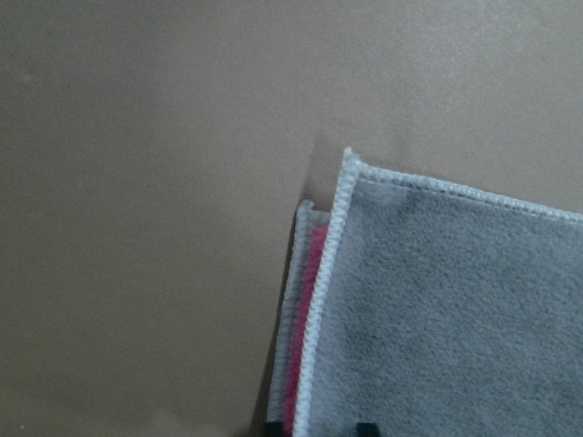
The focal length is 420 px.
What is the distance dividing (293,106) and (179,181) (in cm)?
5.3

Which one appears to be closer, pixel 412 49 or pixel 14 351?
pixel 14 351

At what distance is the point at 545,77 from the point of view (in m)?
0.183

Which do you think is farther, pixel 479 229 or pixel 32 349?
pixel 479 229

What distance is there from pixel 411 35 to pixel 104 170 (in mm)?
133

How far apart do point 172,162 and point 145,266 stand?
4.0cm

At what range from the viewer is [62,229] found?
0.153 meters

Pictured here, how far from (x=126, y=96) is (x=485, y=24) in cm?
15.0

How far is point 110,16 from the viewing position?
0.520 ft

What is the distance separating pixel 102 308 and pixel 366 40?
14.6 centimetres

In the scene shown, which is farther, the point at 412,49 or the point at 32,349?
the point at 412,49

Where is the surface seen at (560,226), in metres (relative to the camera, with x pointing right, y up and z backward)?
(0.113, -0.002, -0.178)

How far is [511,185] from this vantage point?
17.8 cm

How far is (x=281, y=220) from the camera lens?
0.540 feet

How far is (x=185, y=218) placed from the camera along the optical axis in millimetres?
160

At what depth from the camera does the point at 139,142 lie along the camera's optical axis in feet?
0.519

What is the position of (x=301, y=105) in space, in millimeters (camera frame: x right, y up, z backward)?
(4, 46, -168)

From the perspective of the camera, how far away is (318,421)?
0.160m

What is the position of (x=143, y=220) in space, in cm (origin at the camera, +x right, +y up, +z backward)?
(-5.5, 0.0, -15.7)

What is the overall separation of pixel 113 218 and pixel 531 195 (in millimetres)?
169

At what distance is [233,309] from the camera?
6.32 inches
